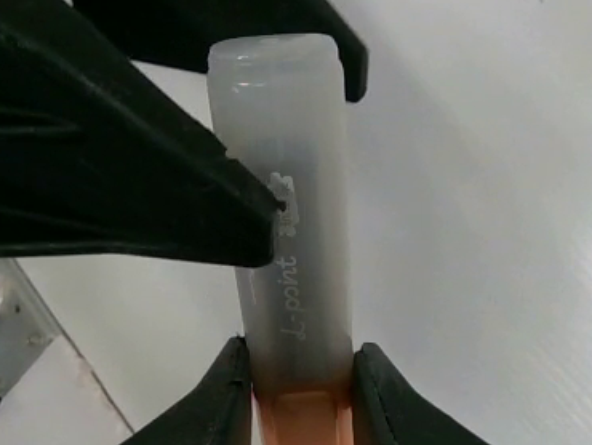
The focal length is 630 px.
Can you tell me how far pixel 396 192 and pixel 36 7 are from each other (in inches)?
11.98

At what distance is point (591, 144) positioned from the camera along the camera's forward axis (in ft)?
1.097

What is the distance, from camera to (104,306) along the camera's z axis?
47.4cm

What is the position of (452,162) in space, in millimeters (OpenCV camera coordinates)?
(91, -34, 366)

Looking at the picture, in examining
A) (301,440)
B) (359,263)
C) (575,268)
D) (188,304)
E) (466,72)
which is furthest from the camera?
(188,304)

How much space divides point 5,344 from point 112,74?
1.563 feet

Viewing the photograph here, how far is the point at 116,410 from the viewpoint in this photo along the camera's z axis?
0.469 metres

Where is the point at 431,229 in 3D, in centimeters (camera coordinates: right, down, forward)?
(8.0, 0.5, 37.0)

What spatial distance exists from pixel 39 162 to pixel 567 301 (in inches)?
12.15

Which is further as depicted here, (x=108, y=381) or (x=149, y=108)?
(x=108, y=381)

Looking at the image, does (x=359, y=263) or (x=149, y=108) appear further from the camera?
(x=359, y=263)

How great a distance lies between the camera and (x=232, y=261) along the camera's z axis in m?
0.112

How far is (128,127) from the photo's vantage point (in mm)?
95

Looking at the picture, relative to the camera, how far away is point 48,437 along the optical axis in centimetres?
49.3

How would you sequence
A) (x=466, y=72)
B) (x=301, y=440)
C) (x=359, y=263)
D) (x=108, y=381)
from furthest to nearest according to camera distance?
(x=108, y=381)
(x=359, y=263)
(x=466, y=72)
(x=301, y=440)

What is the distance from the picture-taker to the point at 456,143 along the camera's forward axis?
365 mm

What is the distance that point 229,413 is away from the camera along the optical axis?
0.318 feet

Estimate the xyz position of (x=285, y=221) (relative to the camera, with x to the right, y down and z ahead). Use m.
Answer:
(-0.002, 0.000, 0.116)

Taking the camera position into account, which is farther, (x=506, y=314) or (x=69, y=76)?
(x=506, y=314)

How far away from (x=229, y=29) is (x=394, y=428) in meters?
0.100

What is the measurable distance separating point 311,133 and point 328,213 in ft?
0.053

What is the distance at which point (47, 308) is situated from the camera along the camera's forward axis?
1.640ft

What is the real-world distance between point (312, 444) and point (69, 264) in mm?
389
